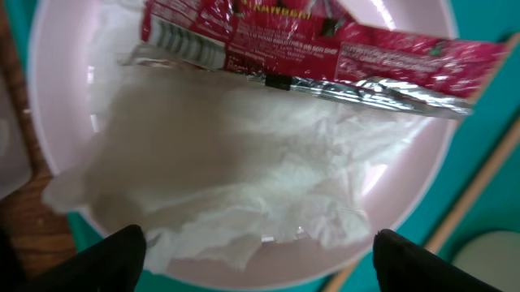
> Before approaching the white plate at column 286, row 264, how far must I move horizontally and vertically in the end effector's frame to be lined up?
16 mm right and 57 mm down
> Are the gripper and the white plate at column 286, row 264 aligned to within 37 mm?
no
